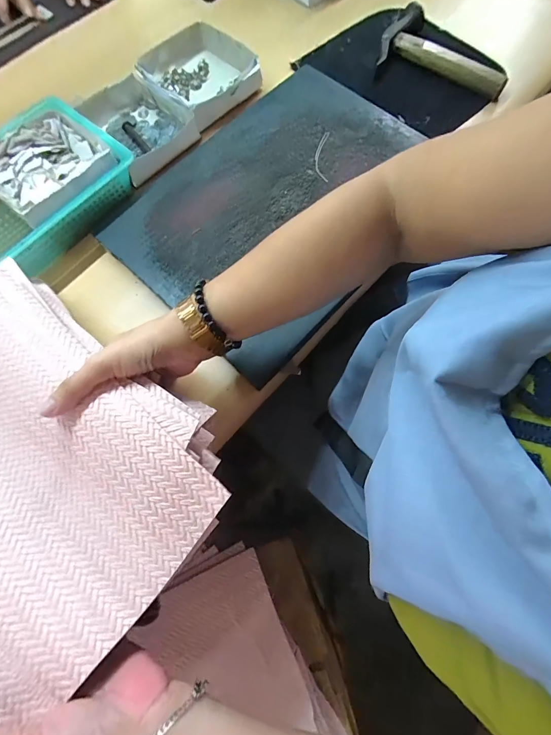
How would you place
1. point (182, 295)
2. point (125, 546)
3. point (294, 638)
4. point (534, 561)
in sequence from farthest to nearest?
point (294, 638)
point (182, 295)
point (125, 546)
point (534, 561)

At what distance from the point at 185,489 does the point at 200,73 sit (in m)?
0.608

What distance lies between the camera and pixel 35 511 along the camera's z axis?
0.992 ft

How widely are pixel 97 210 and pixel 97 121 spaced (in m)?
0.183

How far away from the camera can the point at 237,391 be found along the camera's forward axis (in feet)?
1.234

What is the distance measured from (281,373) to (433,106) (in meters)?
0.488

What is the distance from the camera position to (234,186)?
42.1cm

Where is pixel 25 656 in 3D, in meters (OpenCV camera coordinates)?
(-0.176, 0.204, 0.255)

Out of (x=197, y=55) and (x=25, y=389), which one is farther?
(x=197, y=55)

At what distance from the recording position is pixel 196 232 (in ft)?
1.344

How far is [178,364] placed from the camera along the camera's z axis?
304 millimetres

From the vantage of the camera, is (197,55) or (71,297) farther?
(197,55)

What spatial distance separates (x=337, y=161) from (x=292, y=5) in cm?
39.4

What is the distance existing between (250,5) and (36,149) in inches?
20.24

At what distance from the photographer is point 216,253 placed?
40.2 cm

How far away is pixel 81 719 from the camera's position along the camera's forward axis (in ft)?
0.759

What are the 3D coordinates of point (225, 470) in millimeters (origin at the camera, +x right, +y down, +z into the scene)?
(-97, 205, 689)

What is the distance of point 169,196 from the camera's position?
0.430 meters

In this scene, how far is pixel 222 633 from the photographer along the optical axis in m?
0.462

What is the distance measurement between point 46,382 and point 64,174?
301 mm

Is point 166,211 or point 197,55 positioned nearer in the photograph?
point 166,211

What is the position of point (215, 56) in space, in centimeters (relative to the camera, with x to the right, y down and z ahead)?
(-9.3, -49.6, 50.8)

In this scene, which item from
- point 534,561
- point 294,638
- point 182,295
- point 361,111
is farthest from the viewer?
point 294,638
